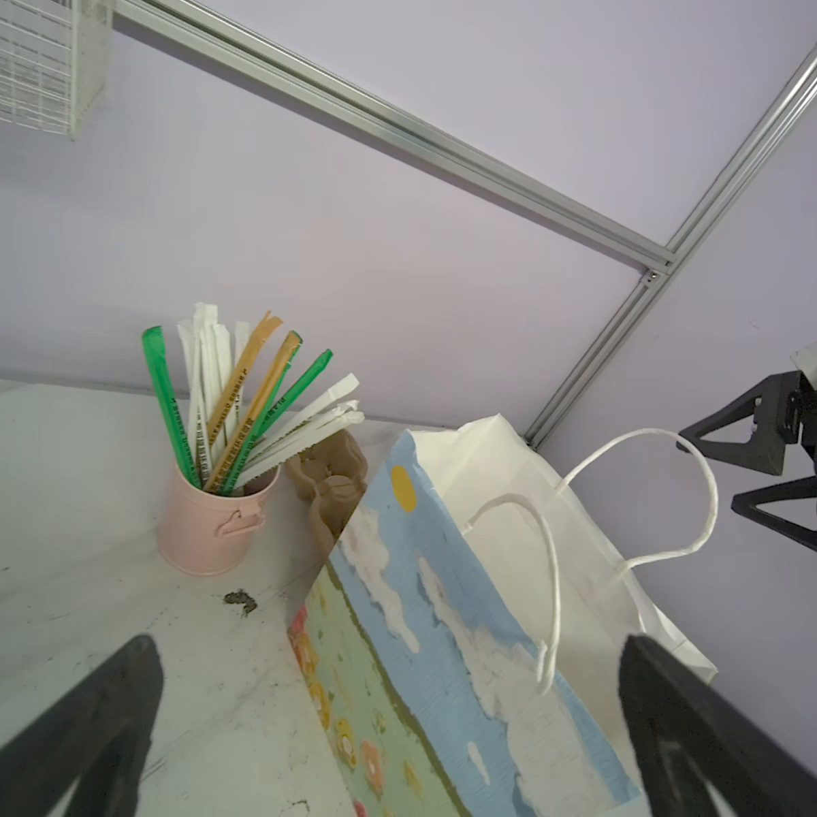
[INFO] left or right from the fingertips to the open paper bag located at [434, 637]: Right.
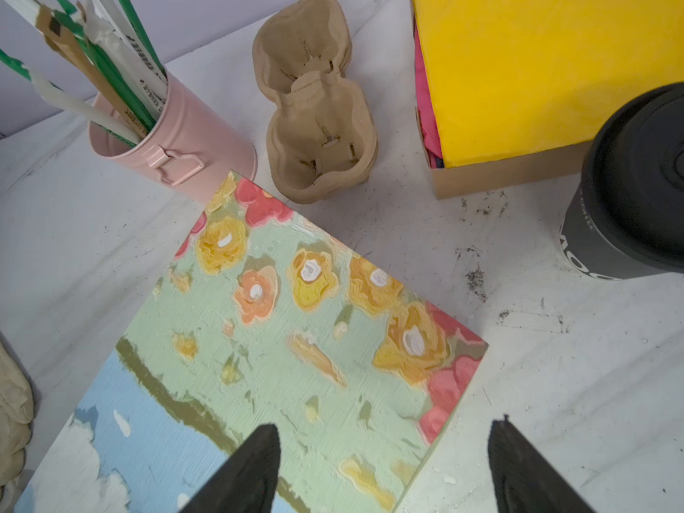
[INFO] left or right from the fingertips to the paper bag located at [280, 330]: Left.
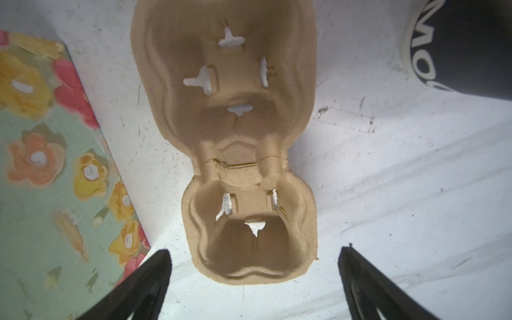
[INFO] left or right from the fingertips to the brown pulp cup carrier located at [235, 139]: Left.
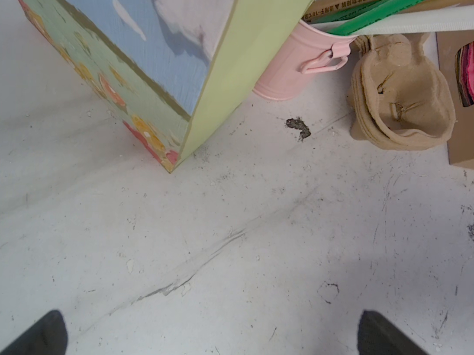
[INFO] left or right from the fingertips to the pink cup located at [284, 73]: Right.
